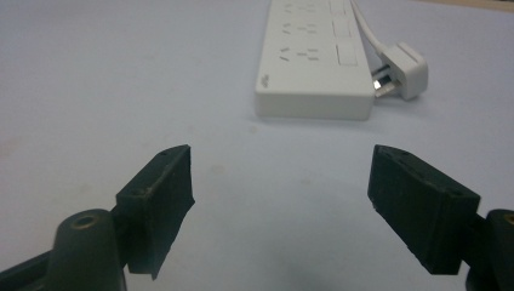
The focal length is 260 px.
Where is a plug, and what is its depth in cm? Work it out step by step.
Position in the image: (400, 76)
Edge pixels: (400, 43), (400, 95)
Apparent size = 95 - 43 = 52 px
Actual size ~ 4.0 cm
Depth = focal length * actual size / apparent size = 260 * 4.0 / 52 = 20.0 cm
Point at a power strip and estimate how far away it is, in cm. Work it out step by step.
Position in the image: (314, 83)
Edge pixels: (261, 60), (366, 60)
Apparent size = 366 - 261 = 105 px
Actual size ~ 8.3 cm
Depth = focal length * actual size / apparent size = 260 * 8.3 / 105 = 20.6 cm
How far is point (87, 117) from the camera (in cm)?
22.0
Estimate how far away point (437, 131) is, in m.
0.189
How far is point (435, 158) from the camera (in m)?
0.174
